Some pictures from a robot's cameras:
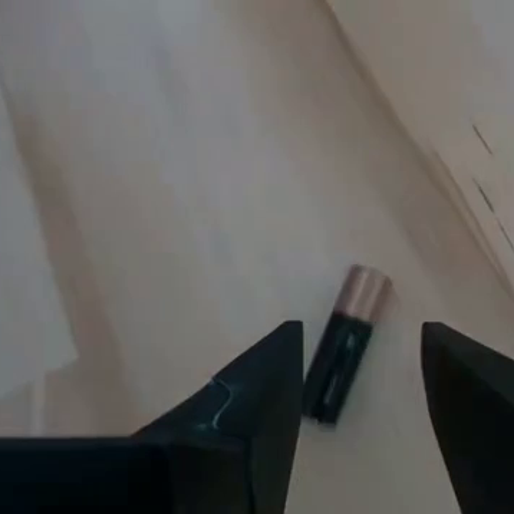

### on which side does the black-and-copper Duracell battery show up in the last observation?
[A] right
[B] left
[A]

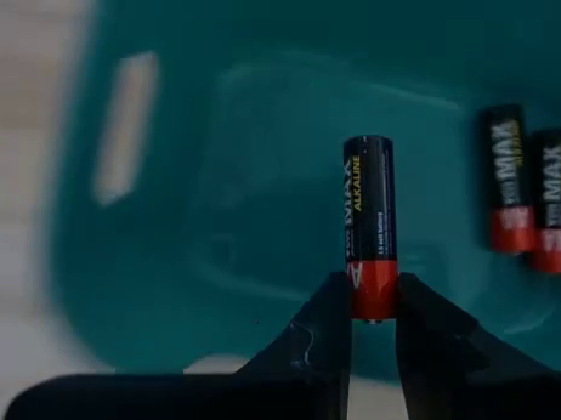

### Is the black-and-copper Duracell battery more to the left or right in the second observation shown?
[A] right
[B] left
[A]

